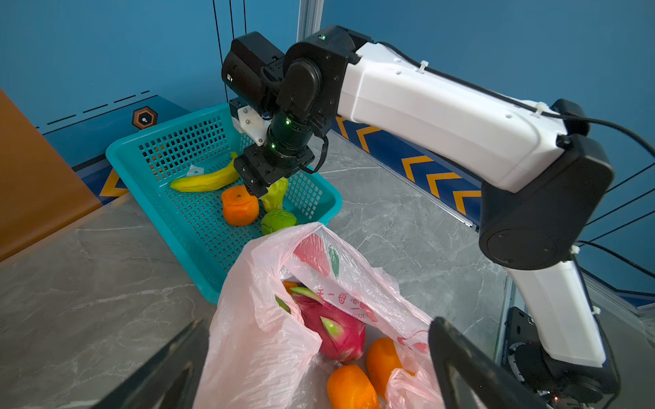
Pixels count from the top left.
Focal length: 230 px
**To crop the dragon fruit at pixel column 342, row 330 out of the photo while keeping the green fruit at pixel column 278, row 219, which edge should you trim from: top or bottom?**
bottom

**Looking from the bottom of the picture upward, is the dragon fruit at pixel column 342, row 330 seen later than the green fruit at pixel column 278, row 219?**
no

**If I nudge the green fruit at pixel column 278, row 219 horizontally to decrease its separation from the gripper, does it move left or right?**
right

